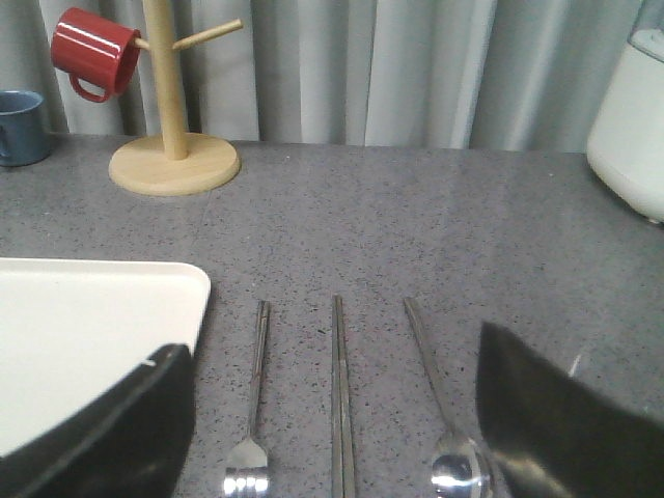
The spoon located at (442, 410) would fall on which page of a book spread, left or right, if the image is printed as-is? right
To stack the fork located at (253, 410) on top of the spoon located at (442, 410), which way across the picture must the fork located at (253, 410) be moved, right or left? right
